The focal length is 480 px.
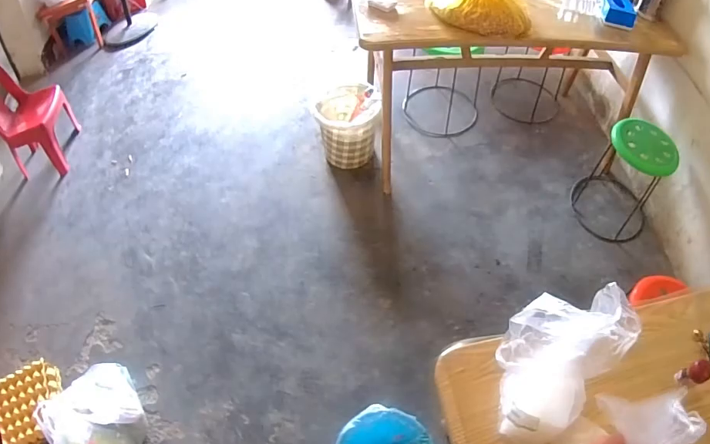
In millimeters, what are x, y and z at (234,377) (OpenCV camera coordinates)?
(-415, 492, 1482)

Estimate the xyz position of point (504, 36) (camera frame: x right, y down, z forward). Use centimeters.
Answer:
(41.2, -56.3, 128.8)

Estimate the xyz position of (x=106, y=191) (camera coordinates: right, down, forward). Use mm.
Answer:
(-1113, -160, 1898)

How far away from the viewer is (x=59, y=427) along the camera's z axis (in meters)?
1.134

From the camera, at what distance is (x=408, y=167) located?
1.990 metres

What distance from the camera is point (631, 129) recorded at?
1.489 meters

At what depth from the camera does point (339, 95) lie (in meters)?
1.834

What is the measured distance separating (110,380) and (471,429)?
4.112 ft

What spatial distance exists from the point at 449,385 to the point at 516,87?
1.775 metres

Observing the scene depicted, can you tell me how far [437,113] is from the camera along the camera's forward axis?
6.822ft

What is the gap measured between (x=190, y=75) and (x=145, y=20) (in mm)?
664

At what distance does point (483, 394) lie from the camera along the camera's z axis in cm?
73.4

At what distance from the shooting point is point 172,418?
141.5cm

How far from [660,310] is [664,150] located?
922 millimetres

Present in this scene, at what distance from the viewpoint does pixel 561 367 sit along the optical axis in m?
0.587

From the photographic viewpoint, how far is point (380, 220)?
181.3 cm

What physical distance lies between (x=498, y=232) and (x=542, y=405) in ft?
3.951

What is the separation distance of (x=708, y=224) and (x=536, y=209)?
2.263 ft
